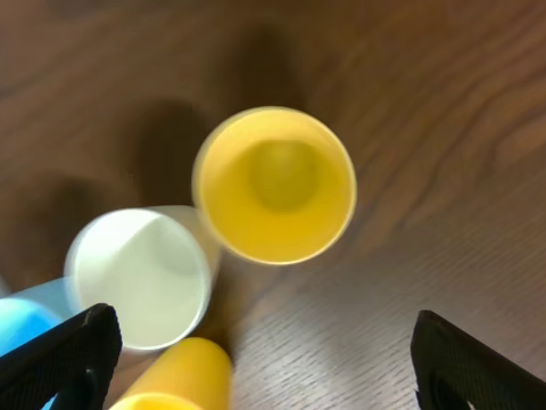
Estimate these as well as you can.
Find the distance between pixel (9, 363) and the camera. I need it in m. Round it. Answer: 0.07 metres
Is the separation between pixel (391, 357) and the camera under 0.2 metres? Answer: no
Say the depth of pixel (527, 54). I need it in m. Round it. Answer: 0.24 metres
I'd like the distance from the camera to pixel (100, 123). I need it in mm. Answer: 263 millimetres
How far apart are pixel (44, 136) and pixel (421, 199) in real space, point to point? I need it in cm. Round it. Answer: 28 centimetres
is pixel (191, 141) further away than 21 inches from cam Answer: no
